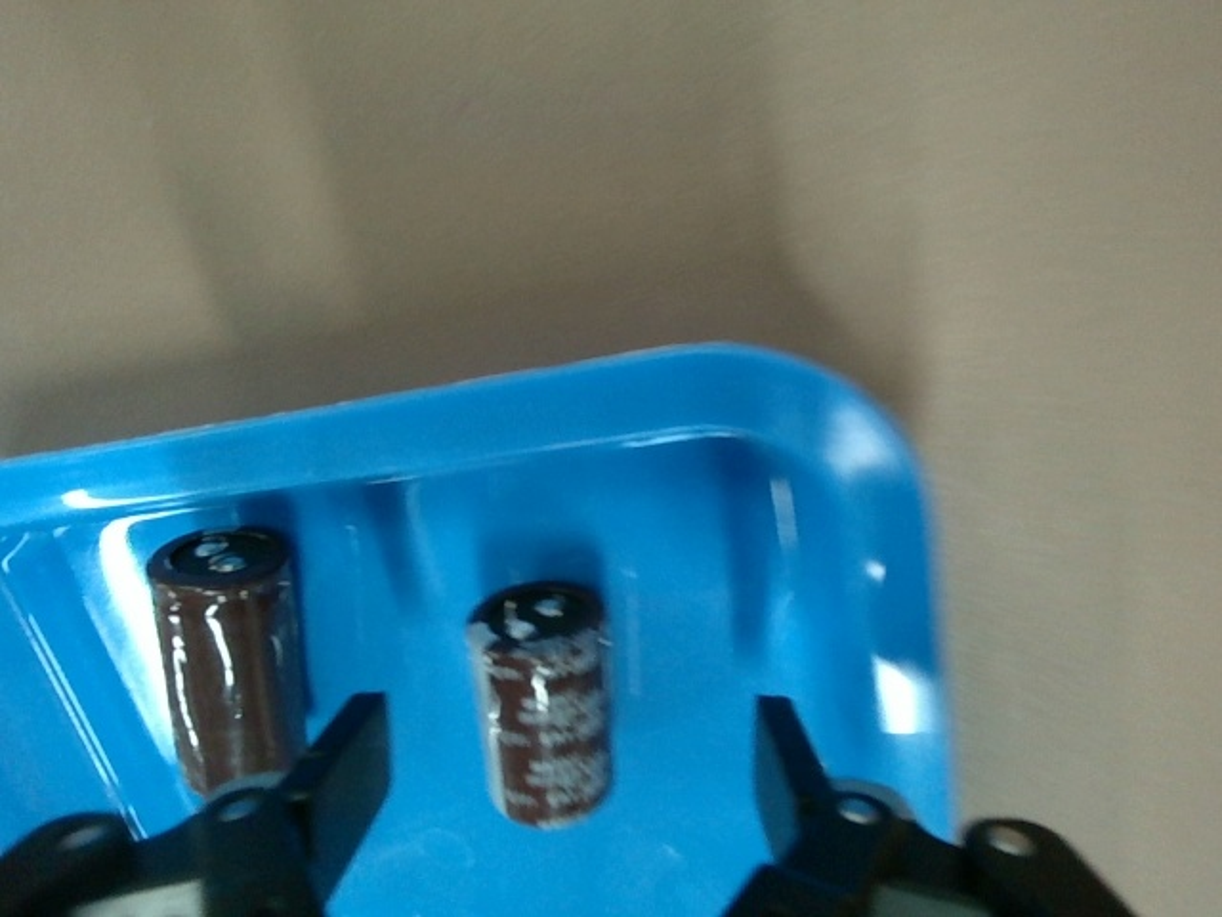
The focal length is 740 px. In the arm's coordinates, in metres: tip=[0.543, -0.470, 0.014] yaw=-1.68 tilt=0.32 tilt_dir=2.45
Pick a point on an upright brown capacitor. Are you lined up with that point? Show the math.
Upright brown capacitor: pixel (543, 703)
Spot straight below the gripper: (570, 746)
Error right in the picture: about -0.005 m
Error up in the picture: about 0.015 m
Picture right, in the arm's axes = (cos(yaw), sin(yaw)) = (cos(-1.68), sin(-1.68)) = (-0.109, -0.994)
Picture up, in the arm's axes = (-sin(yaw), cos(yaw)) = (0.994, -0.109)
Move = error right * picture right + error up * picture up = -0.005 * (-0.109, -0.994) + 0.015 * (0.994, -0.109) = (0.015, 0.003) m
New position = tip + move = (0.543, -0.470) + (0.015, 0.003) = (0.558, -0.467) m
Length of the move = sqrt(0.015^2 + 0.003^2) = 0.015 m
Lined up (within 0.02 m)? 0.015 < 0.02, so yes
